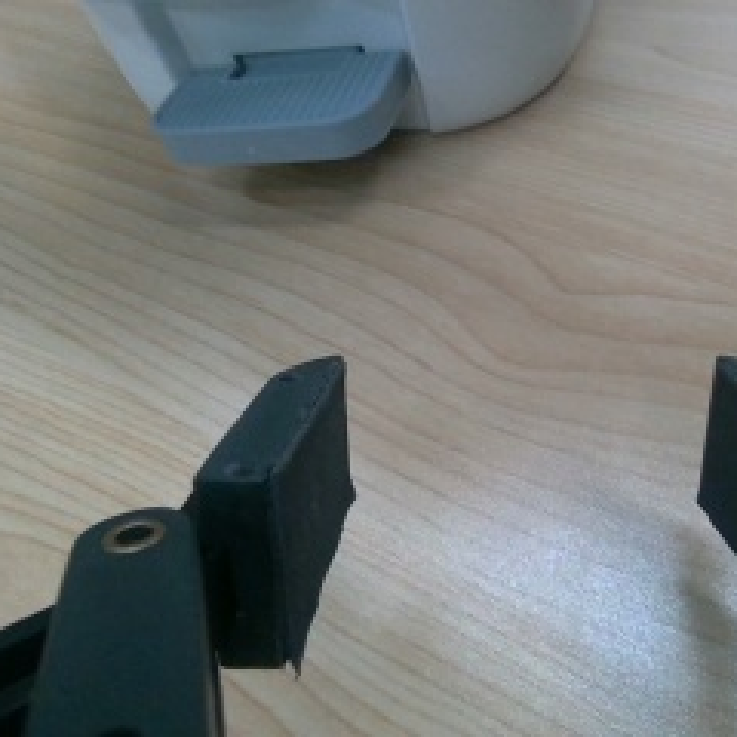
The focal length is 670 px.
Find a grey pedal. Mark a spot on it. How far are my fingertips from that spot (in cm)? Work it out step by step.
Where the fingertips would meet: pixel (521, 406), depth ≈ 11.2 cm
Grey pedal: pixel (296, 105), depth ≈ 17.4 cm
Ahead = object depth - fingertip depth = 17.4 - 11.2 = 6.2 cm
Right of the fingertips ≈ -5.4 cm
Down from the fingertips ≈ -7.5 cm
Total distance = √(ahead² + right² + down²) = √(6.2² + (-5.4)² + (-7.5)²) = 11.1 cm
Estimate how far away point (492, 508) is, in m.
0.13
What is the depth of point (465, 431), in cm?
14.4
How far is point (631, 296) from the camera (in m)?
0.16
